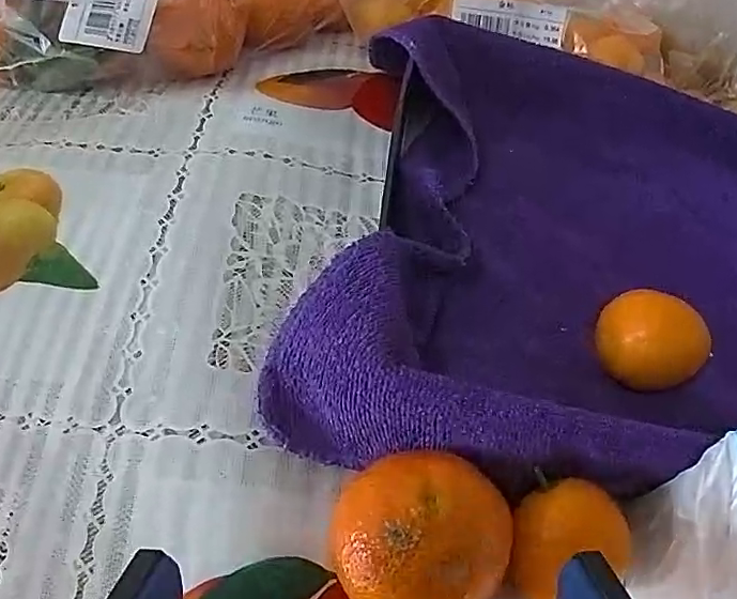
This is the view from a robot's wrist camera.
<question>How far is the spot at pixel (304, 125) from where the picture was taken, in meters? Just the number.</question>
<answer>0.270</answer>
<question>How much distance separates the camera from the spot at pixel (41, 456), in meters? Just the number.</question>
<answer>0.160</answer>
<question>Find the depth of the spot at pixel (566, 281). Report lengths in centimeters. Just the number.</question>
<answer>23.0</answer>
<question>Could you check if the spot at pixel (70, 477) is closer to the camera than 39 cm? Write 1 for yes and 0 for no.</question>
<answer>1</answer>
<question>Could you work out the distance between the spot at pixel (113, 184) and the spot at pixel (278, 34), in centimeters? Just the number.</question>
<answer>12.2</answer>
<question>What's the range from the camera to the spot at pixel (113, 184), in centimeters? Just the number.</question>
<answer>23.3</answer>
